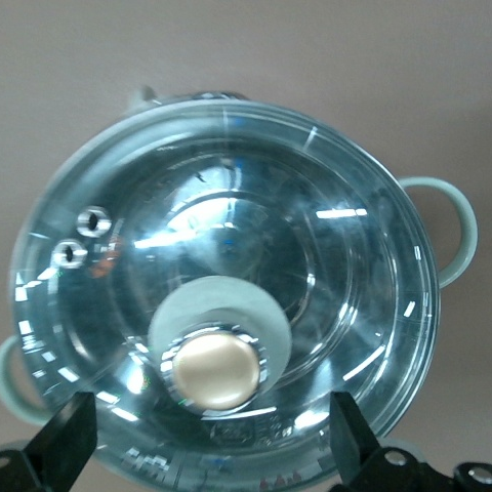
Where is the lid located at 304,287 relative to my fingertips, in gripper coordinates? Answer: Move 5.6 cm to the right, 2.7 cm up and 11.4 cm forward.
